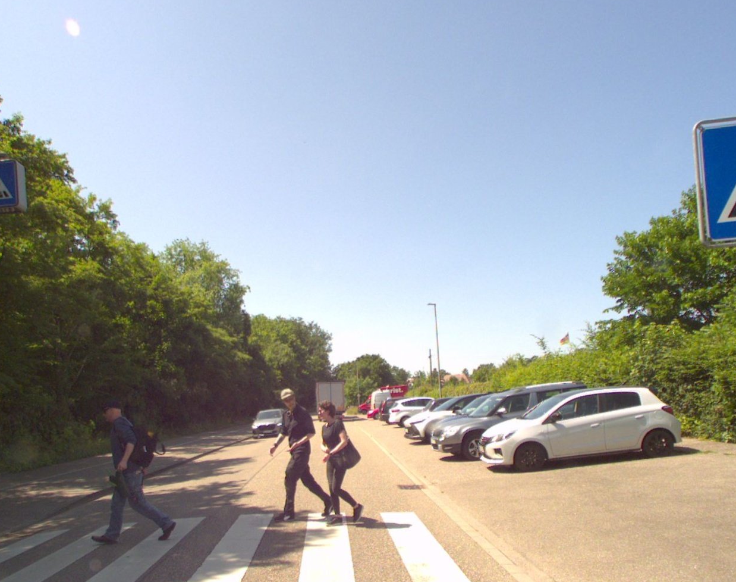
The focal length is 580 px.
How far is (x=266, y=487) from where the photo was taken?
34.5 ft

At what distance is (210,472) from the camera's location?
13906mm

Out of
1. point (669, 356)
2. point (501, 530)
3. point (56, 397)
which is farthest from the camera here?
point (56, 397)

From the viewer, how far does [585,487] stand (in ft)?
28.9

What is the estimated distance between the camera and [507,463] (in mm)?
11363

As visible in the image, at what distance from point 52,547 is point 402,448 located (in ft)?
44.4

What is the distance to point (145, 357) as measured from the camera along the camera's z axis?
33.2m

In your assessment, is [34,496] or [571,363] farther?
[571,363]

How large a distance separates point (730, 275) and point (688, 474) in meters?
17.1

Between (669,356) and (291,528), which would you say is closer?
(291,528)

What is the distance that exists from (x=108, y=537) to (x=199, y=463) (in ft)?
36.5

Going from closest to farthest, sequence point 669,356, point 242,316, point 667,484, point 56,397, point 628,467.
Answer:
point 667,484
point 628,467
point 669,356
point 56,397
point 242,316

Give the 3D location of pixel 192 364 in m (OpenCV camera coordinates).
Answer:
(-12.09, 4.91, 38.23)

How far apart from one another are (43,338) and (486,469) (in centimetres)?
1638

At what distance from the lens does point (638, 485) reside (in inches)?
335

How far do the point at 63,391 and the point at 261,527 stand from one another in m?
21.1

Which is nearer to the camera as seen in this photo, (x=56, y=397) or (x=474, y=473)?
(x=474, y=473)

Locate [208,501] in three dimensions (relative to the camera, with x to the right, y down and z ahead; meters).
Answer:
(-2.75, 3.52, 9.17)

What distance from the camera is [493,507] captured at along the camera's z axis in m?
8.08

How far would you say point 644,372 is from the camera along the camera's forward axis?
1537cm

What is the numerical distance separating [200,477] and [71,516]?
427 centimetres

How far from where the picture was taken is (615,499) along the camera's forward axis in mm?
7753

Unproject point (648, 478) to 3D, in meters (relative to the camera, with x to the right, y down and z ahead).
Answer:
(4.37, 2.92, 9.07)
